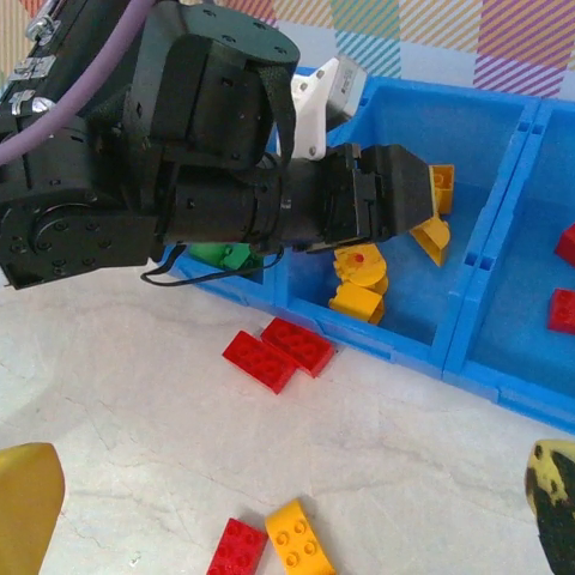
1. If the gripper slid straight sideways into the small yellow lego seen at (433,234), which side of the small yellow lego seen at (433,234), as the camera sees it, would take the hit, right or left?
left
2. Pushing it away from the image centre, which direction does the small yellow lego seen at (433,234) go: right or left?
right
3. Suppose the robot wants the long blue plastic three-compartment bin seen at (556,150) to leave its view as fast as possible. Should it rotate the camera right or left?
left
